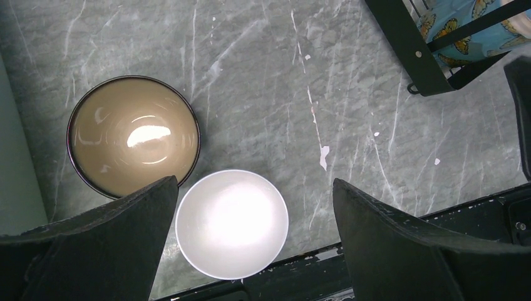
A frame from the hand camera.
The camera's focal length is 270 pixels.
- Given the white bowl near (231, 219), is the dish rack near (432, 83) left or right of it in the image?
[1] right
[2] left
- 1
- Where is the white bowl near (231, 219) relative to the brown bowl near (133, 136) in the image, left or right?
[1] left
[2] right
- 2
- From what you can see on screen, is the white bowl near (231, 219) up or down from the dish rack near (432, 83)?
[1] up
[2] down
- 2
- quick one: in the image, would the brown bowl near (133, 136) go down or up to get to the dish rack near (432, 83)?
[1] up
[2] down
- 1
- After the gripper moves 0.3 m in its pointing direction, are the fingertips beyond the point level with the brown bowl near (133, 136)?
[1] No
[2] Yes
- 2
